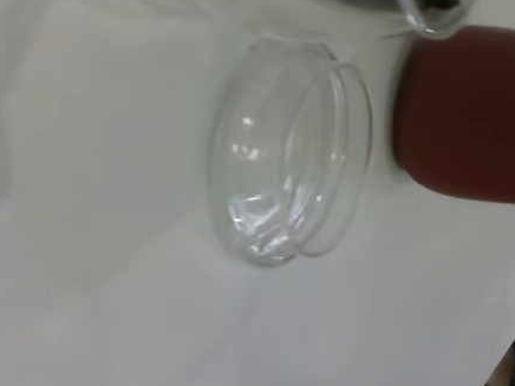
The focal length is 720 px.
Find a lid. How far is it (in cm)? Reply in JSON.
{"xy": [292, 130], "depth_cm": 28.5}
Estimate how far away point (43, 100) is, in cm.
17.8
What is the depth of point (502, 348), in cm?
78.3
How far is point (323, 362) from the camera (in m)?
0.359
